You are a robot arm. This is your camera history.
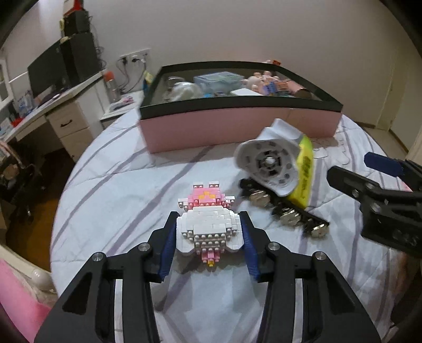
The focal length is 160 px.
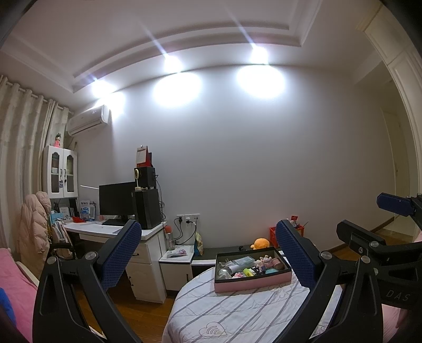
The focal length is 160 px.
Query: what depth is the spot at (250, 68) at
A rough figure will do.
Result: I'd say 173 cm.
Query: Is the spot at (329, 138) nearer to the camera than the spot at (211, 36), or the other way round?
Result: The closer one is the spot at (211, 36).
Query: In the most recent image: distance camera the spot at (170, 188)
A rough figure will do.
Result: Maybe 170 cm.
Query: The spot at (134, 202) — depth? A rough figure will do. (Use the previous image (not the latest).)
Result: Roughly 14 cm from the viewpoint.
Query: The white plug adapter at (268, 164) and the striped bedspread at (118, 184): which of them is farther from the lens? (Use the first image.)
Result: The striped bedspread is deeper.
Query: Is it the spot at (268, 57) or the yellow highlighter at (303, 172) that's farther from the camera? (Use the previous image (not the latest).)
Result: The spot at (268, 57), by depth.
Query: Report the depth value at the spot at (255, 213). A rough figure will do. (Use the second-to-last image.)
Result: The camera is 13 cm from the spot at (255, 213).
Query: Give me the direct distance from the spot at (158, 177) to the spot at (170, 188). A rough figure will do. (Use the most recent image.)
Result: My estimate is 18 cm.
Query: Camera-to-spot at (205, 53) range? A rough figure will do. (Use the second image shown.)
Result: The depth is 152 cm.
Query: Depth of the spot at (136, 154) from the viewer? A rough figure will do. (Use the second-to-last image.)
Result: Roughly 18 cm.
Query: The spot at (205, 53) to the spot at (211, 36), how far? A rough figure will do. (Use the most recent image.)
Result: Just about 25 cm.
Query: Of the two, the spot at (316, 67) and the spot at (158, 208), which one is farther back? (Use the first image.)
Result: The spot at (316, 67), by depth.
